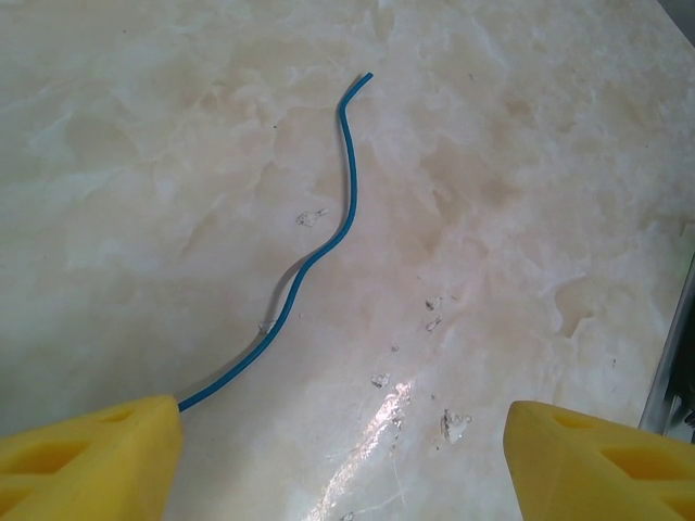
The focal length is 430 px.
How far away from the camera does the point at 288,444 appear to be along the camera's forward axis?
16.3 cm

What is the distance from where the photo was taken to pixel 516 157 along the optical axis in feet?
0.854

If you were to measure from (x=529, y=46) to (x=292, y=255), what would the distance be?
0.243m

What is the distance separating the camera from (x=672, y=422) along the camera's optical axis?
25.3cm

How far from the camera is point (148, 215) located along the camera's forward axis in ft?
0.540

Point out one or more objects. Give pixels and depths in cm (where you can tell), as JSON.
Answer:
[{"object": "counter", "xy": [522, 216], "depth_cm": 24.9}, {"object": "loose blue cable", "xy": [352, 179]}]

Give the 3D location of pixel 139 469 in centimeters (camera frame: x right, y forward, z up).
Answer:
(-3.7, 7.7, -3.7)

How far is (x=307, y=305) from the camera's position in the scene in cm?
18.1

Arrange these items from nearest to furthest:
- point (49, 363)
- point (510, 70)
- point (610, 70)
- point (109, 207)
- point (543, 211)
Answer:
point (49, 363) → point (109, 207) → point (543, 211) → point (510, 70) → point (610, 70)

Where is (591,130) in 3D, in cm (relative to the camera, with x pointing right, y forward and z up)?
(17.9, 30.1, 9.5)

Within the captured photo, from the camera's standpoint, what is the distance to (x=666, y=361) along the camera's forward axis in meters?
0.266

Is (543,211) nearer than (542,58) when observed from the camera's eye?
Yes

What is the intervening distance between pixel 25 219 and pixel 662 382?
340 millimetres

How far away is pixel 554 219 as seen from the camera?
0.259 m

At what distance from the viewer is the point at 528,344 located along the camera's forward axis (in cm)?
22.4

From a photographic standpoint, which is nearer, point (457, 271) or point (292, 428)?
point (292, 428)

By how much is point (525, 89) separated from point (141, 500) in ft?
0.999

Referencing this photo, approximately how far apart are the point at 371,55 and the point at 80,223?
170 millimetres
